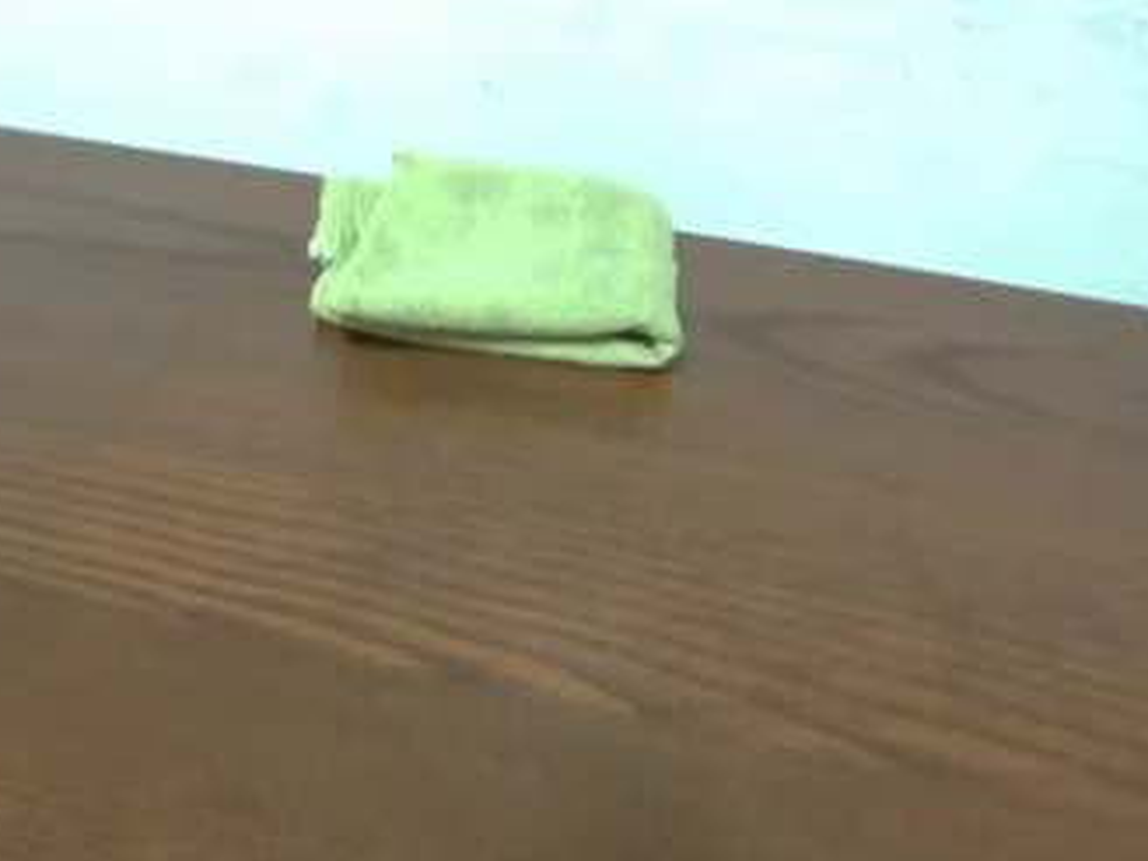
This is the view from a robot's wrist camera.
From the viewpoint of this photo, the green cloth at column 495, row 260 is 18.7 inches away.
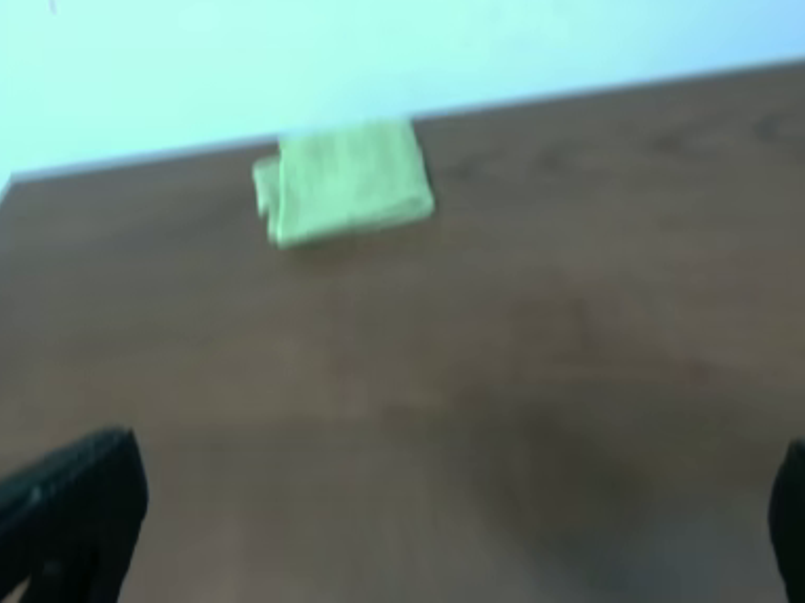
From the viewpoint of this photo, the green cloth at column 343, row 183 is 24.7 inches away.
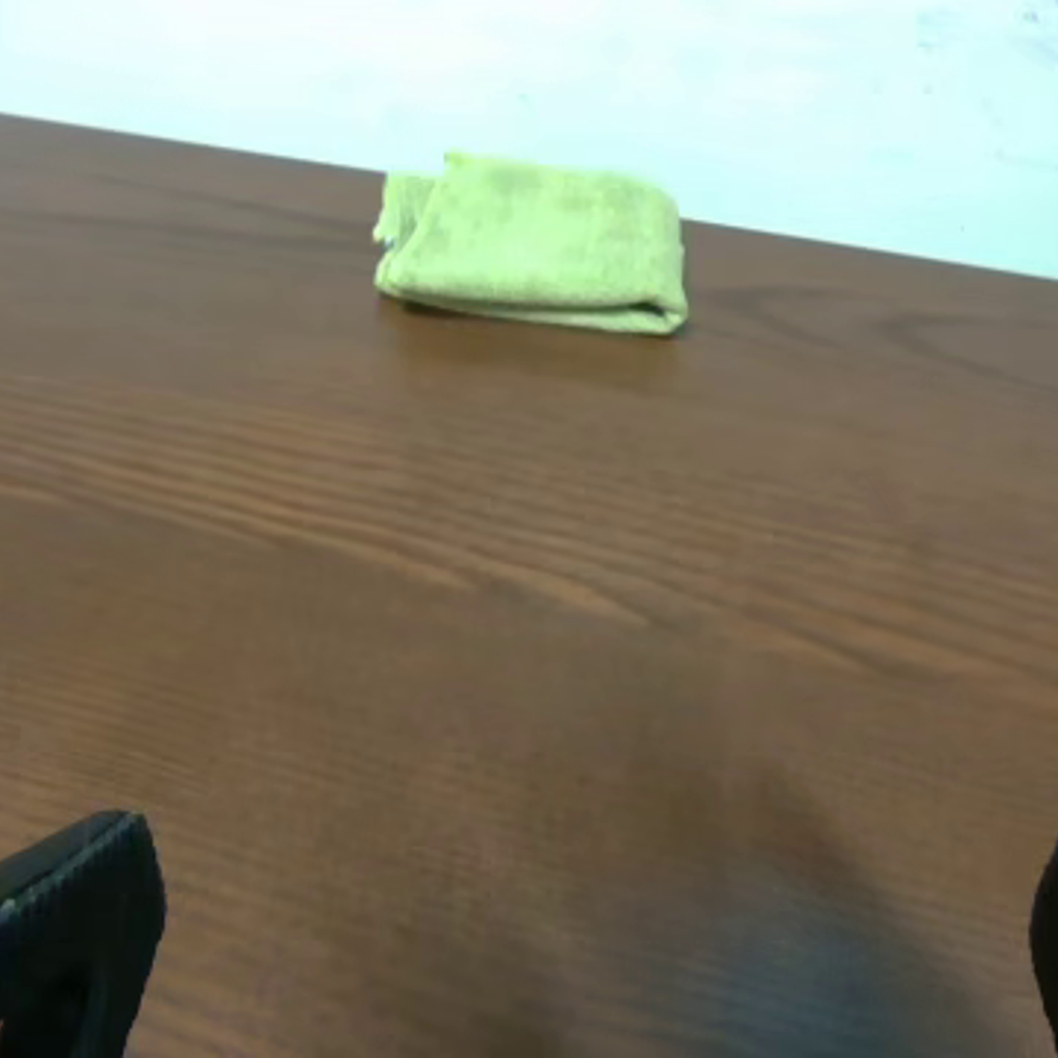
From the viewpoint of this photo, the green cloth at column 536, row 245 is 18.7 inches away.
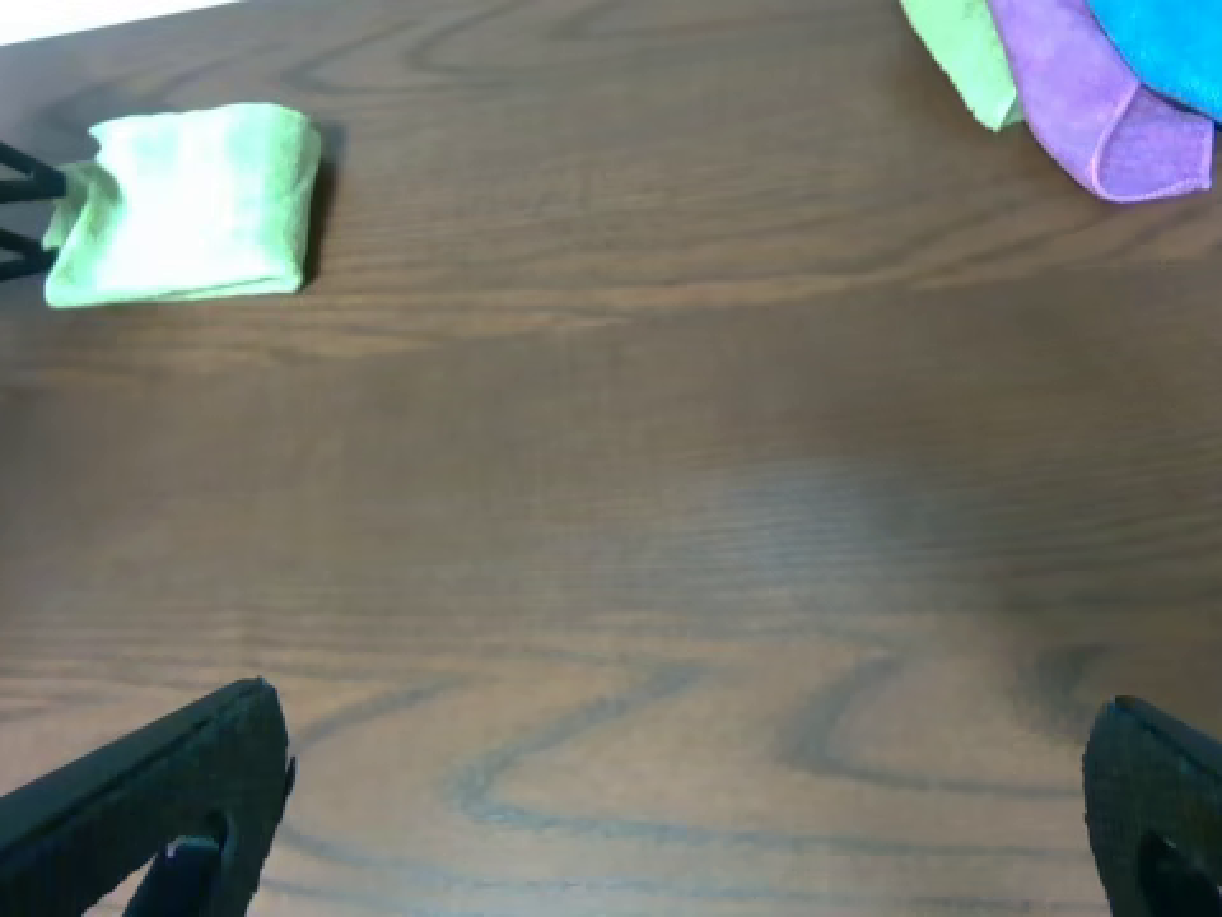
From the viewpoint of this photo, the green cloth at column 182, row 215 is 18.7 inches away.
